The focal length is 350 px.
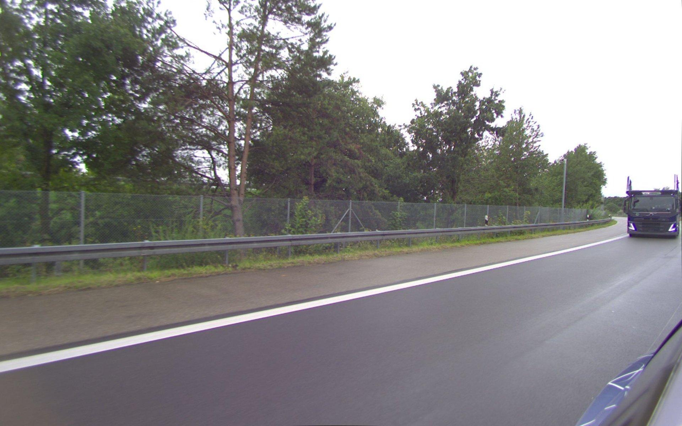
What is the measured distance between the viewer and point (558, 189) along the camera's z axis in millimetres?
48275

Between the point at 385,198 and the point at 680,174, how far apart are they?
1807 cm

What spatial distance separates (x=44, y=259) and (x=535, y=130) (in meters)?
35.6

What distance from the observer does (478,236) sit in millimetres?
18699

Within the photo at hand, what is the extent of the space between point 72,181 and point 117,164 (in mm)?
1818

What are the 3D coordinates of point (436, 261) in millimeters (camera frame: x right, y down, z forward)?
(3058, 1555, 10836)

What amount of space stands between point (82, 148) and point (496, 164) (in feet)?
99.6

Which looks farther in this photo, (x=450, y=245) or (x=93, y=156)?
(x=450, y=245)

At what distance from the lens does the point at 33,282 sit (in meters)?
7.07

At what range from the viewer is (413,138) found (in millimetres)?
25020

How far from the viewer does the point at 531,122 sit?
3291 centimetres

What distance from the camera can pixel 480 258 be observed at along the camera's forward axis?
11448 mm

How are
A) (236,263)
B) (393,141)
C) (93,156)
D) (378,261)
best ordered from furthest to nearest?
(393,141), (93,156), (378,261), (236,263)

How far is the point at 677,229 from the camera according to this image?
21.5 meters

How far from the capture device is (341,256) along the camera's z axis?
1132cm

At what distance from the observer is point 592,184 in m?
59.8

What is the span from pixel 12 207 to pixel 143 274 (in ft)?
29.4

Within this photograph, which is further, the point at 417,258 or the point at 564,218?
the point at 564,218

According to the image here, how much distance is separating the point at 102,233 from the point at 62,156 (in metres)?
3.15

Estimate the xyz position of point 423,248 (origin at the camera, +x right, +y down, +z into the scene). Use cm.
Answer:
(343, 150, 1385)

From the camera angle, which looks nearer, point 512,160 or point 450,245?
point 450,245

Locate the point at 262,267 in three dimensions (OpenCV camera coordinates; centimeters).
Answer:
(-193, 148, 919)

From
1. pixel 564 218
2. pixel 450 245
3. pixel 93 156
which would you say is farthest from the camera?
pixel 564 218
